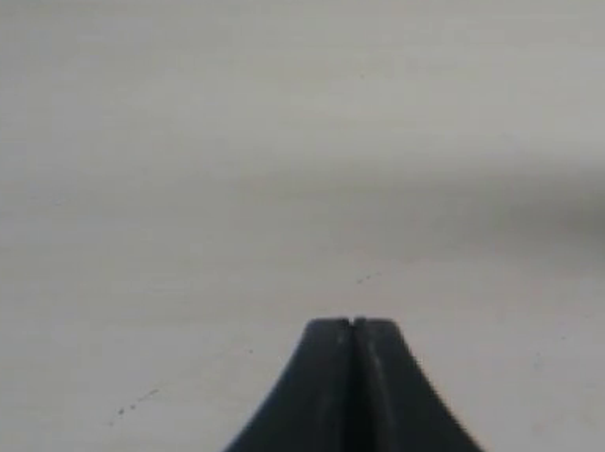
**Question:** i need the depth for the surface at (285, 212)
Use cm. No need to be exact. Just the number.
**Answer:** 42

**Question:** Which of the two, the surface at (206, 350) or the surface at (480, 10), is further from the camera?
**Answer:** surface at (480, 10)

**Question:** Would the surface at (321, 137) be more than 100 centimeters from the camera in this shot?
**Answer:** No.

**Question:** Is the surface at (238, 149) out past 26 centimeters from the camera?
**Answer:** Yes.

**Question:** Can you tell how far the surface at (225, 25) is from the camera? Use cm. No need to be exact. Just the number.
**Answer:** 61

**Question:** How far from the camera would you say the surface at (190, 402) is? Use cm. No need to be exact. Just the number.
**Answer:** 33

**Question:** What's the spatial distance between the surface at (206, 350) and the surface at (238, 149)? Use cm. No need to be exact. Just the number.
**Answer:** 16

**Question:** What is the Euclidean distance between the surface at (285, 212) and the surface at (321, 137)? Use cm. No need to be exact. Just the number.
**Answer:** 8

